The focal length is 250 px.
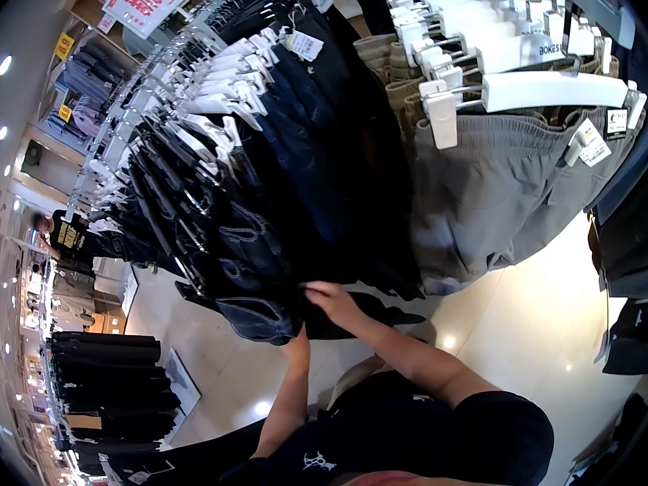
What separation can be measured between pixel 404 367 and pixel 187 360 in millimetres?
2052

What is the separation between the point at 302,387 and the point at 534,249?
566 millimetres

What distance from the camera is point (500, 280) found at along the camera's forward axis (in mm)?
1044

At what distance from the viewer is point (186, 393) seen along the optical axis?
5.317 feet

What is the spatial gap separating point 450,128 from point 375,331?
0.32m

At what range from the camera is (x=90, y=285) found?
5.515ft

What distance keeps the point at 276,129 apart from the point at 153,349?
215.9 centimetres

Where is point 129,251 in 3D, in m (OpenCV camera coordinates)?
(-0.486, 0.030, 0.484)

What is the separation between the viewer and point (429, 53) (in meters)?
0.16

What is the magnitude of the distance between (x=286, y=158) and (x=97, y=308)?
10.632 feet

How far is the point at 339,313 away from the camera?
0.40 m

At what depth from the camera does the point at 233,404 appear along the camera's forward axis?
5.238 ft

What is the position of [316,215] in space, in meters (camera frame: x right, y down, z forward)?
(-0.013, -0.046, 0.425)

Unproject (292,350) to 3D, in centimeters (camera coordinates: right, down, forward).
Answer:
(-6.2, 22.1, 47.3)

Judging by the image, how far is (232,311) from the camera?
0.702ft

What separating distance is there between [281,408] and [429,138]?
1.667 feet

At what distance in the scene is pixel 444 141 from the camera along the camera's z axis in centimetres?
18.2

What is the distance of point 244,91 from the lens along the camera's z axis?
0.809ft
